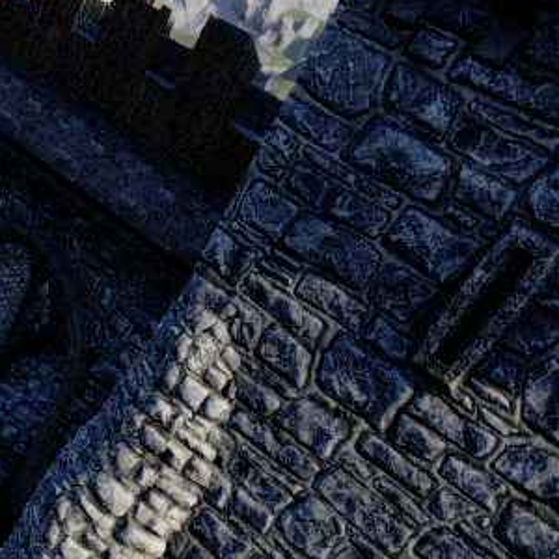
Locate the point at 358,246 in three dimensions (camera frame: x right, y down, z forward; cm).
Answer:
(86, -35, 732)

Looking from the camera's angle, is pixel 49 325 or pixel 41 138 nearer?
pixel 41 138

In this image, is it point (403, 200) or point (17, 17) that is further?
point (17, 17)

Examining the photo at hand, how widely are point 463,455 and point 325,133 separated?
4030 millimetres

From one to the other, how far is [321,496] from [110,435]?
10.4 feet

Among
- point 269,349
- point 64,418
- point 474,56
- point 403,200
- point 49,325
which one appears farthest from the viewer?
point 49,325

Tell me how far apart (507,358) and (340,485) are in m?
2.52

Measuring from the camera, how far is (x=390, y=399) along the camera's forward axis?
7352 millimetres

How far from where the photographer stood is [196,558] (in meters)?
8.49

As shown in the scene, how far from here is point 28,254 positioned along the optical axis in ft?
55.5

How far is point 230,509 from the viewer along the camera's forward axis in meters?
8.23

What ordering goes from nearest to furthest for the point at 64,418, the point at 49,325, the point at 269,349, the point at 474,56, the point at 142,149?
the point at 474,56, the point at 269,349, the point at 142,149, the point at 64,418, the point at 49,325

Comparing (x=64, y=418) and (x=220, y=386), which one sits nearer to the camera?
(x=220, y=386)

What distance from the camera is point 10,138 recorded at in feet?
40.8

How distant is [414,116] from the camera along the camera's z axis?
6.99 metres

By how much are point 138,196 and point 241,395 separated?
5235 mm

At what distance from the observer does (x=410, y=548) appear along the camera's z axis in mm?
7424

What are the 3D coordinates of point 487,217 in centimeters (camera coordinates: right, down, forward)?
(211, -63, 685)

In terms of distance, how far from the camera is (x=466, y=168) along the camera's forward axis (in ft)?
22.5

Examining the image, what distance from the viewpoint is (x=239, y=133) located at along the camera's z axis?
409 inches

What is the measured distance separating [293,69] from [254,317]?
79350 mm

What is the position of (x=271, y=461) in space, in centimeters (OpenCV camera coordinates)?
(-16, 245, 795)

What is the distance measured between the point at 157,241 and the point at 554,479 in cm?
751
